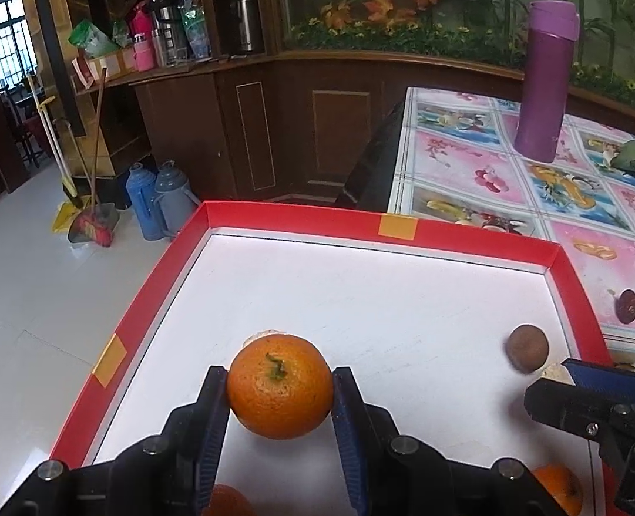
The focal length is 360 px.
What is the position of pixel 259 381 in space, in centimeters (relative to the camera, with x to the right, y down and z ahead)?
(-1.7, 3.6, 10.1)

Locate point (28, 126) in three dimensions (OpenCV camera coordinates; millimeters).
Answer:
(-2804, -1391, 2570)

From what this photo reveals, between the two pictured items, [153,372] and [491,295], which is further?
[491,295]

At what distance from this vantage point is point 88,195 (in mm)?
1809

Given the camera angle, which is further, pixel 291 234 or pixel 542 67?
pixel 542 67

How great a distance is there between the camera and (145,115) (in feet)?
4.55

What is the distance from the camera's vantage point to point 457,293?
21.8cm

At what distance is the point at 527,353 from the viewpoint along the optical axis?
0.16m

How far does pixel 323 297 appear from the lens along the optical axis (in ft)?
0.70

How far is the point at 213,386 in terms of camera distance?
10.1 centimetres

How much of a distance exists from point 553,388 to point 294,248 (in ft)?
0.59

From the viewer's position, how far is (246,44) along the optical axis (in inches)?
52.50

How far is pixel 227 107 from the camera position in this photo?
1.31 m

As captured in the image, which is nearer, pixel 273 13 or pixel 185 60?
pixel 273 13

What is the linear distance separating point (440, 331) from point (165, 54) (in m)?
1.68

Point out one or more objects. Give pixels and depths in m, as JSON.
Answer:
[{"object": "red-rimmed tray", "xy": [313, 221], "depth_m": 0.245}]

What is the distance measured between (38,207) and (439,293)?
9.357 ft

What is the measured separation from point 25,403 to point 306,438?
1377 mm
